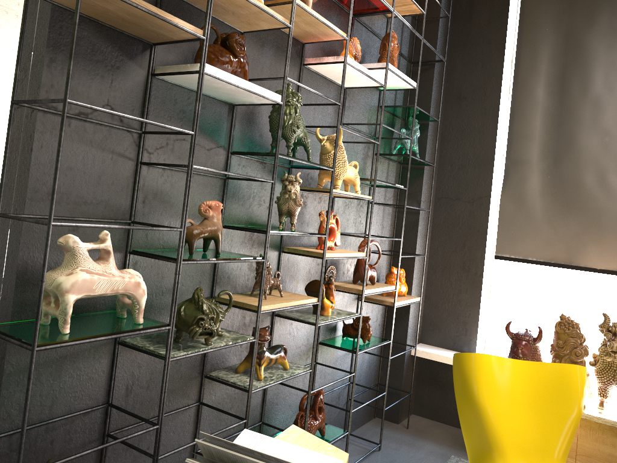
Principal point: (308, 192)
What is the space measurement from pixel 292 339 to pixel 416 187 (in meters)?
1.65

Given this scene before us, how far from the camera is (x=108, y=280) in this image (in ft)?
5.50

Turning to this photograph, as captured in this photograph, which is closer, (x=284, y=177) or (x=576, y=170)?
(x=284, y=177)

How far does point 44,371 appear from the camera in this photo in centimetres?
174

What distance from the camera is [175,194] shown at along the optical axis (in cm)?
216

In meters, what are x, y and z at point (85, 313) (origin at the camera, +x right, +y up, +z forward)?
(-0.77, -0.42, 1.84)

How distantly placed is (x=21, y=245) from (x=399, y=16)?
8.10 feet

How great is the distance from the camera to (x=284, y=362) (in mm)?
2553

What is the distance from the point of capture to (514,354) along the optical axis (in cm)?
323

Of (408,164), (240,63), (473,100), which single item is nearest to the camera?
(240,63)

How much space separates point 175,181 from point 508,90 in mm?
3121

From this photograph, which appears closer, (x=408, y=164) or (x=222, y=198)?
(x=222, y=198)

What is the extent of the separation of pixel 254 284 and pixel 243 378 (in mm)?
420

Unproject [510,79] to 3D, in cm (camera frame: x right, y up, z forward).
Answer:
(162, 91, 429)

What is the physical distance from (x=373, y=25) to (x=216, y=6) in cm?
165

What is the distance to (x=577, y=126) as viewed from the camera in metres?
3.76

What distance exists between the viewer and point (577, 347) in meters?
3.09

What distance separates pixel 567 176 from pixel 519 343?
130 centimetres

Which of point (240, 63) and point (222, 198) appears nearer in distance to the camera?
point (240, 63)

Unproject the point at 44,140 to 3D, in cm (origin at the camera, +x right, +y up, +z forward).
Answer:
(-83, 16, 168)

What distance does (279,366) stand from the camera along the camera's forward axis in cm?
262

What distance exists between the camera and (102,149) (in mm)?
1862

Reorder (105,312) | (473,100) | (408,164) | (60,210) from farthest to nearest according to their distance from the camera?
1. (473,100)
2. (408,164)
3. (105,312)
4. (60,210)
